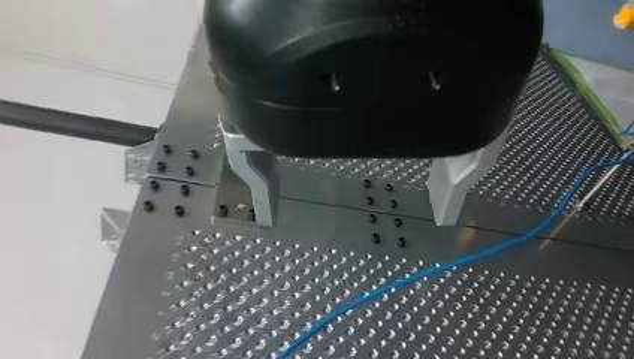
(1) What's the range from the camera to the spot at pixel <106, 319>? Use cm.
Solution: Maybe 36.2 cm.
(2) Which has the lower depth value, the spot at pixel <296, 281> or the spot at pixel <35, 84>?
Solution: Going with the spot at pixel <296, 281>.
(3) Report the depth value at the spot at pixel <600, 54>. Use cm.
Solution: The spot at pixel <600, 54> sits about 124.4 cm away.
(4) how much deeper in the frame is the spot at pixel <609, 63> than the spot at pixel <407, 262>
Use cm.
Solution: Around 75.3 cm, I think.
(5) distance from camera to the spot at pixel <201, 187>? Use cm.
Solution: Roughly 49.2 cm.
